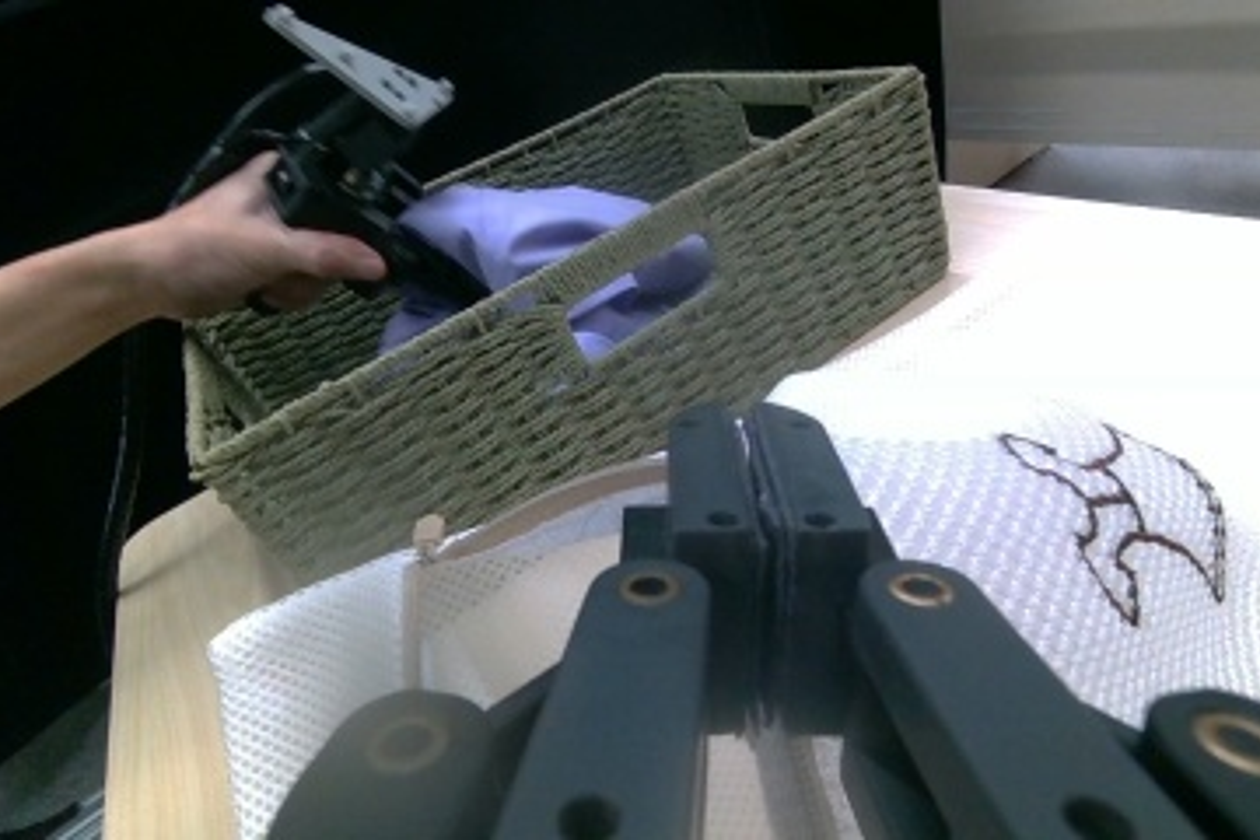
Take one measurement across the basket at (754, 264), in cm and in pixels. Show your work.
Real span ≈ 37.4 cm
Opposite edges: (194, 478), (930, 136)
Apparent span = sqrt((930 - 194)^2 + (478 - 136)^2) = 812 px
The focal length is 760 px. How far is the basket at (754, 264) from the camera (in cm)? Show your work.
Distance from the camera = focal length * real span / apparent span = 760 * 37.4 / 812 = 35.0 cm
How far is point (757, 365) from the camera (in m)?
0.38
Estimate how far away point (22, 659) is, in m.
1.06
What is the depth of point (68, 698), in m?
1.11
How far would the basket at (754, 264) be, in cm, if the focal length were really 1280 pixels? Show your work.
Distance from the camera = focal length * real span / apparent span = 1280 * 37.4 / 812 = 59.0 cm
